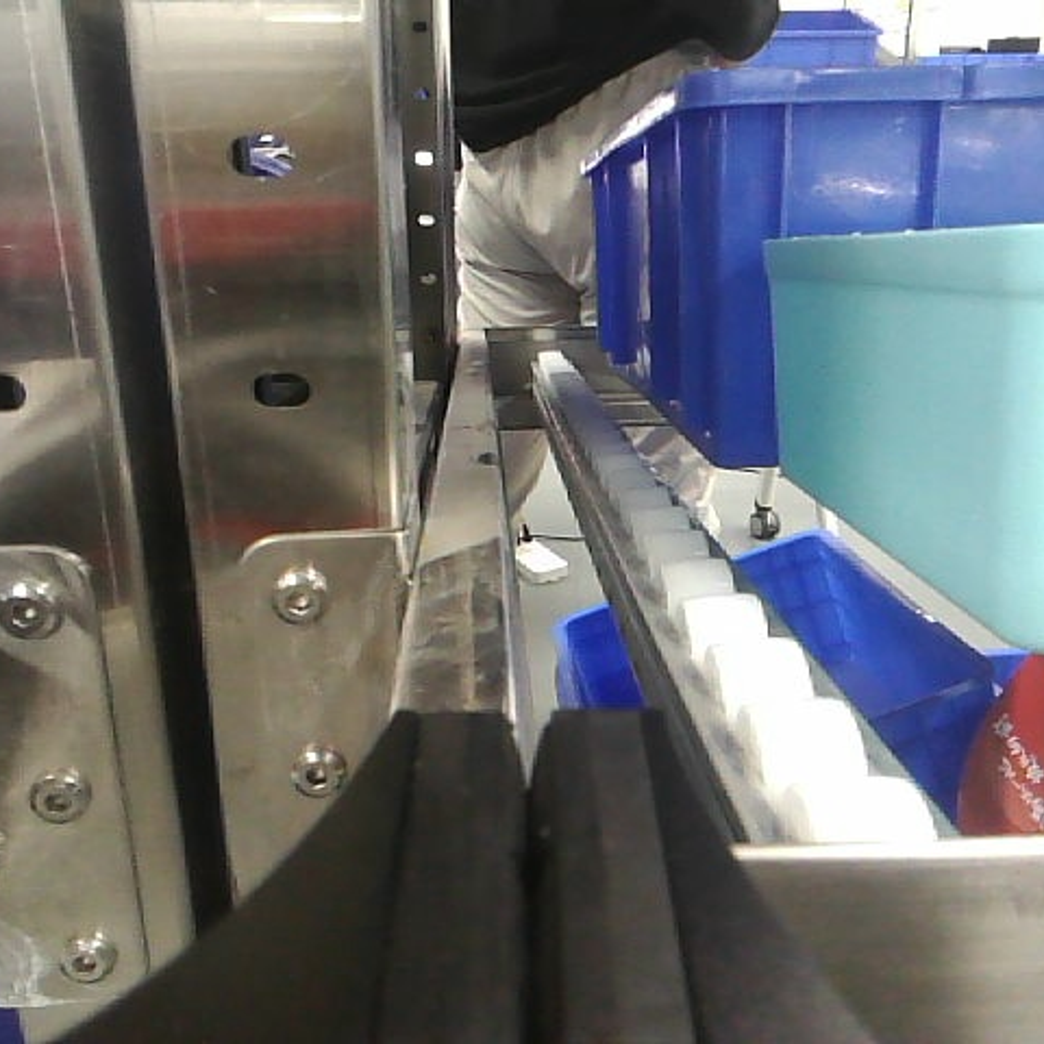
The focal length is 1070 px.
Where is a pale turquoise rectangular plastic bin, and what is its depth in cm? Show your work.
Pixel: (1003, 396)
Edge pixels: (997, 227), (997, 631)
Apparent size = 631 − 227 = 404 px
Actual size ≈ 10.2 cm
Distance from the camera = focal length × actual size / apparent size = 1070 × 10.2 / 404 = 27.0 cm
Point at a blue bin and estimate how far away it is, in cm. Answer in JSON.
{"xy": [757, 153], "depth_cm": 44.7}
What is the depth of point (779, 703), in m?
0.271
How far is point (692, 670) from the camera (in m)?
0.299
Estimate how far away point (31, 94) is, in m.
0.212
